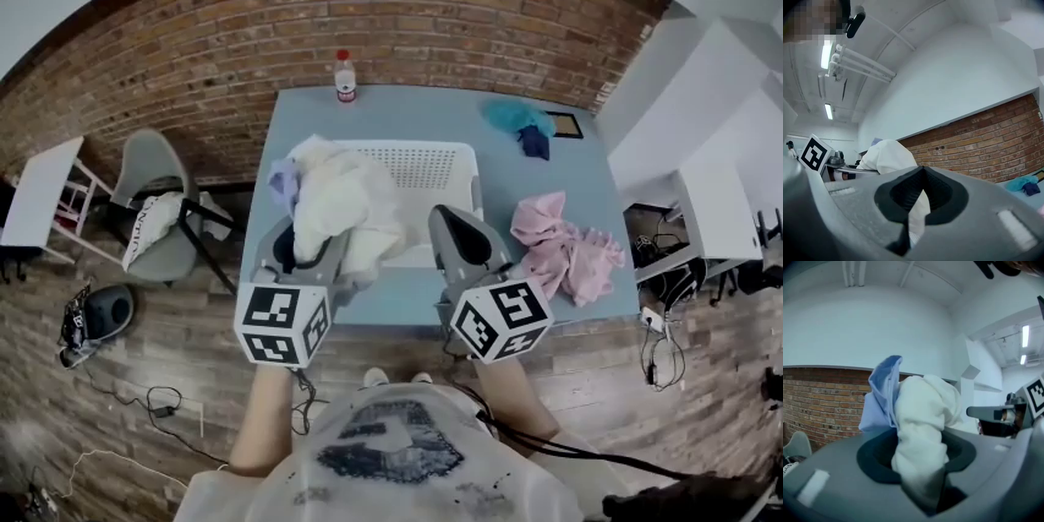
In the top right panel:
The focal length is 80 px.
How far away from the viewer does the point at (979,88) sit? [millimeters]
Around 446 mm.
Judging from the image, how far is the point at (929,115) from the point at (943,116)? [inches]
About 6.4 in apart.
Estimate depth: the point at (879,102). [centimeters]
It's 185.2 cm away.
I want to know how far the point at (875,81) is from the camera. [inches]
Around 73.7 in.
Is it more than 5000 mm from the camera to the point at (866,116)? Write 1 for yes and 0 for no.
0
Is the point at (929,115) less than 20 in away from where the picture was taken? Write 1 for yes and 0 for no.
0
